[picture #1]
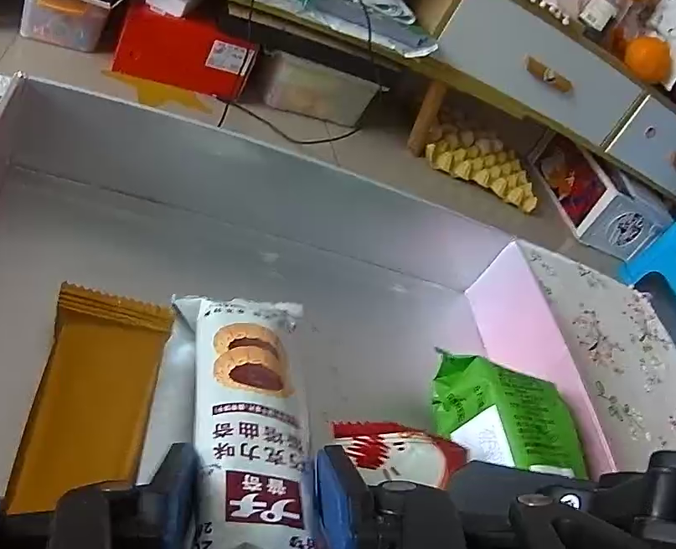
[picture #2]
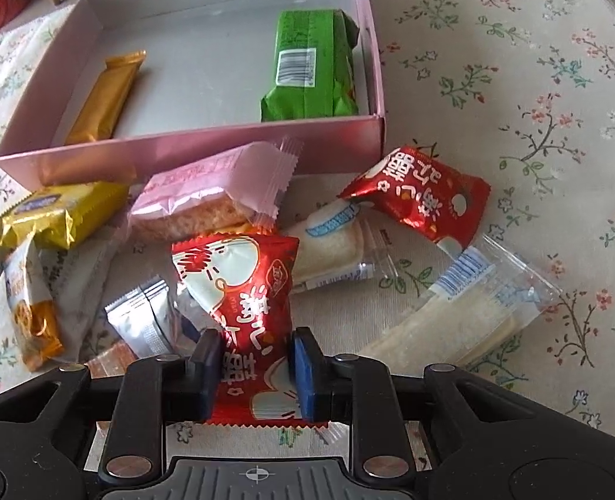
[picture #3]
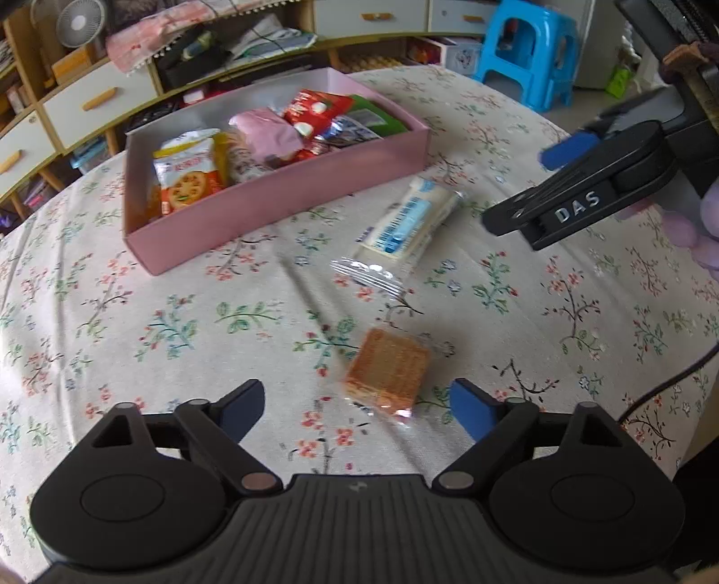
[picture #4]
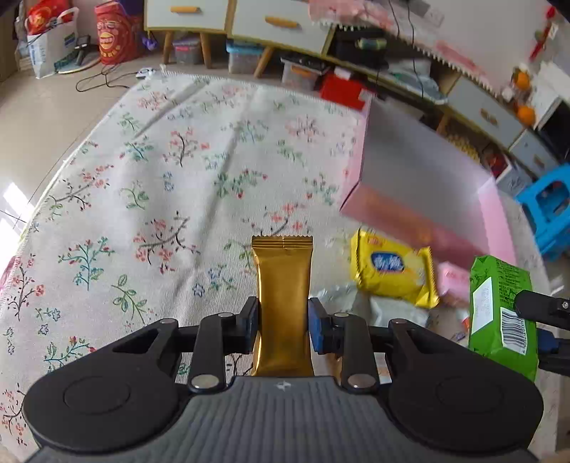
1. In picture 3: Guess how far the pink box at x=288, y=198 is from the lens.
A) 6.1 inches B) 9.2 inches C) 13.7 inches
B) 9.2 inches
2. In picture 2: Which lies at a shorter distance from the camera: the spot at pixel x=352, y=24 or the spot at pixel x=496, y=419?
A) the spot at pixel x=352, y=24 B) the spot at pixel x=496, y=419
B) the spot at pixel x=496, y=419
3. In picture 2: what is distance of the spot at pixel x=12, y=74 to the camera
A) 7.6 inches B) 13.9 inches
B) 13.9 inches
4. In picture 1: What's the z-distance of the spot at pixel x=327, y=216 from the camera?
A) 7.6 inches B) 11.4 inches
B) 11.4 inches
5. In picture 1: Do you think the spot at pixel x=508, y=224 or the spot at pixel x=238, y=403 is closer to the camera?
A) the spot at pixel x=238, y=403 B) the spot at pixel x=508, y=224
A) the spot at pixel x=238, y=403
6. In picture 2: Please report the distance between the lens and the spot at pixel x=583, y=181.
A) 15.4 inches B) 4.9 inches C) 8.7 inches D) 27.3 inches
C) 8.7 inches
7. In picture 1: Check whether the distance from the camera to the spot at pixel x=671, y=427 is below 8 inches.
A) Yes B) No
B) No
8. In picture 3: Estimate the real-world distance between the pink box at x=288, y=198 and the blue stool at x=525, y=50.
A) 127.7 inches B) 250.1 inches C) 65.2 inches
C) 65.2 inches
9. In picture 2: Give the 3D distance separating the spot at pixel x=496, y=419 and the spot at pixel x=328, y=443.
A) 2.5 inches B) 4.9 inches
B) 4.9 inches
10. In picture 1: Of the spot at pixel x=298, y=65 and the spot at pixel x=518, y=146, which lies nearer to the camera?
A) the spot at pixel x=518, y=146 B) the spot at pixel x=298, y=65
B) the spot at pixel x=298, y=65
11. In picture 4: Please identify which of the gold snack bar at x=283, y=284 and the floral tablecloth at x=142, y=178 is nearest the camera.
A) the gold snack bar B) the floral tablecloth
A) the gold snack bar
